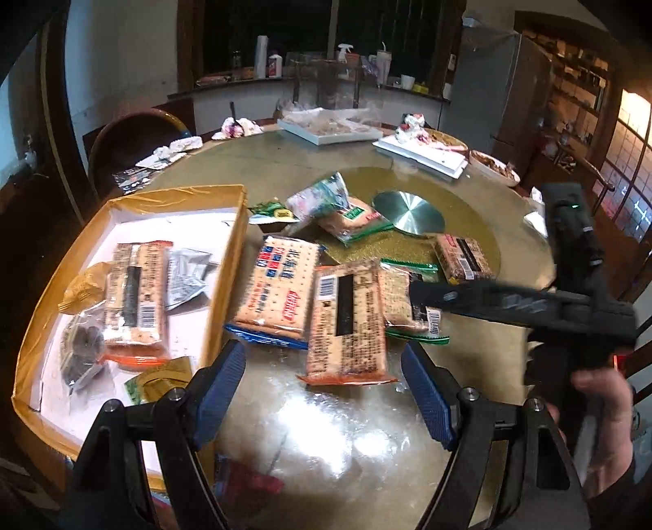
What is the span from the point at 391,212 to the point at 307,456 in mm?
326

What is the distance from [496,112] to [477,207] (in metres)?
1.273

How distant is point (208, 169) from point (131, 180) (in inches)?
8.00

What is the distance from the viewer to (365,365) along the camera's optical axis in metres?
0.158

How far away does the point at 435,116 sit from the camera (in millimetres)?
1486

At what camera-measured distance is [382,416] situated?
7.59 inches

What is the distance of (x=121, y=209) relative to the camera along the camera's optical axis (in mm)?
271

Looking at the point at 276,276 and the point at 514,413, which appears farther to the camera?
the point at 276,276

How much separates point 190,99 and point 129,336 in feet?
4.893

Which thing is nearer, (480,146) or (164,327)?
(164,327)

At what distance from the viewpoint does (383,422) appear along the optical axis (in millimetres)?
189

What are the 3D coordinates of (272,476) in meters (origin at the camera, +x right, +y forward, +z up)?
(-0.040, 0.149, -0.159)

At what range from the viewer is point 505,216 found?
444mm

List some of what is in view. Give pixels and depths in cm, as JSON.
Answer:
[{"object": "blue-edged pack", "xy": [281, 285], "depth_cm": 21.4}, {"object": "red wrapper", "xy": [248, 485], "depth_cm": 13.7}, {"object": "chair", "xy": [135, 138], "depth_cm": 100.4}, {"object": "orange-edged pack", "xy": [346, 321], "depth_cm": 18.4}, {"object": "yellow-rimmed box", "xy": [228, 261], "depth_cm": 20.8}, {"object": "silver disc", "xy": [407, 212], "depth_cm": 35.8}]

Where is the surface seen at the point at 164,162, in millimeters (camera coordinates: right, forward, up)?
(-400, 495, 286)

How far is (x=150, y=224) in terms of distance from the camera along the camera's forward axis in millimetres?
284

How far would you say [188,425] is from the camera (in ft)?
0.203

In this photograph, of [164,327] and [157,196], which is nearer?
[164,327]
